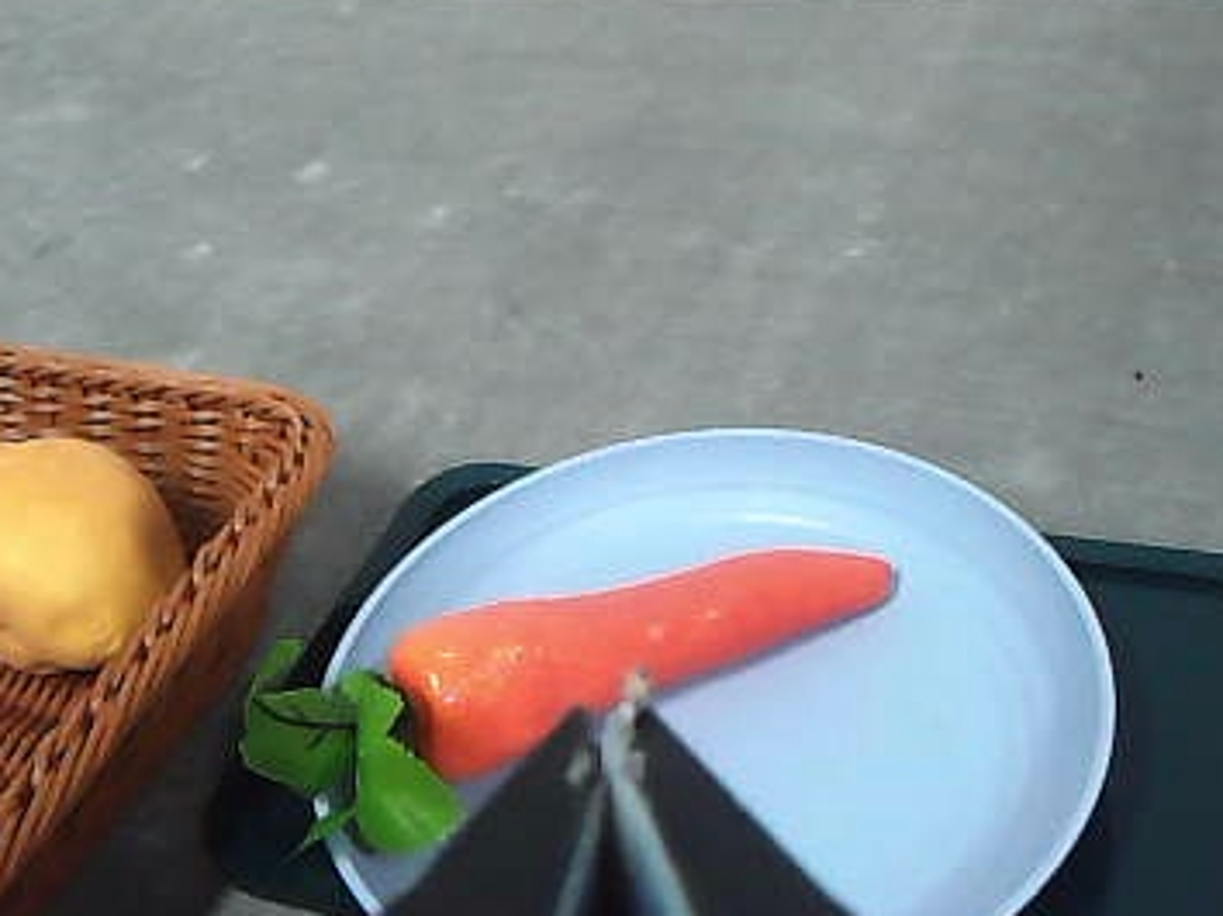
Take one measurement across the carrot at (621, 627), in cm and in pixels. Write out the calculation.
Real size ≈ 11.7 cm
Edges: (415, 714), (808, 550)
Apparent size = √((808 − 415)² + (714 − 550)²) = 426 px
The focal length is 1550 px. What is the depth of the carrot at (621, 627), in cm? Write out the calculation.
Distance = focal length × real size / apparent size = 1550 × 11.7 / 426 = 42.6 cm
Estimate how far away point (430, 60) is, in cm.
77.5
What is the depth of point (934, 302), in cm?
55.2
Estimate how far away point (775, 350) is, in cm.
54.5
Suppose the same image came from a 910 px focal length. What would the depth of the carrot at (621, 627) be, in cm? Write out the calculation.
Distance = focal length × real size / apparent size = 910 × 11.7 / 426 = 25.0 cm
